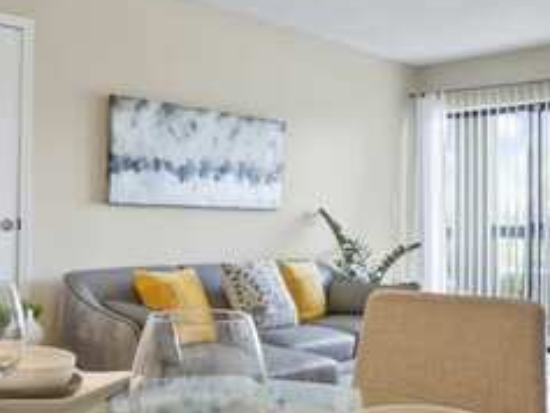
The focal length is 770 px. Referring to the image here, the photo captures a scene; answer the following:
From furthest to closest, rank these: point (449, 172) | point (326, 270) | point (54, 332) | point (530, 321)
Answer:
point (449, 172) → point (326, 270) → point (54, 332) → point (530, 321)

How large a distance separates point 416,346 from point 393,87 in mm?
5436

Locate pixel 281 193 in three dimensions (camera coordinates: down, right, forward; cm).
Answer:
(-8, 4, 568)

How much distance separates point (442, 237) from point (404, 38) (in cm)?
178

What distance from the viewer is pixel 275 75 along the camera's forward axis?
5648mm

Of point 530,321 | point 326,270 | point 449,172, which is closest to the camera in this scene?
point 530,321

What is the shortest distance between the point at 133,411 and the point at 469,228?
6.33m

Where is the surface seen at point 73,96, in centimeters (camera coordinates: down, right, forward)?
(-61, -114, 428)

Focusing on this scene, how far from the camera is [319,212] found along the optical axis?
604cm

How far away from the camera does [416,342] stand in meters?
1.68

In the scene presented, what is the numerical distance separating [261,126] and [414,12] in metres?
1.26

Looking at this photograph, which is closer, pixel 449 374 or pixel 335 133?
pixel 449 374

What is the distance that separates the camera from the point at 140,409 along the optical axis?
0.65m

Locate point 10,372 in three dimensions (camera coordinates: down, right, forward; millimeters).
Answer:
(251, -400, 1108)

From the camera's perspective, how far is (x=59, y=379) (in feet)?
3.91

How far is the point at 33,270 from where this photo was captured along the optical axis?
13.2 feet

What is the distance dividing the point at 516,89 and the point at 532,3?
4.71ft

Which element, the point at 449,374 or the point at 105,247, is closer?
the point at 449,374

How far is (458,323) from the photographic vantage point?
164 cm

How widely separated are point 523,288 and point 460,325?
5085mm

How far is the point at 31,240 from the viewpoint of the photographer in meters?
4.01

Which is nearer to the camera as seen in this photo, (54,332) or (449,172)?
(54,332)

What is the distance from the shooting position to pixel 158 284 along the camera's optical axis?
4042 millimetres
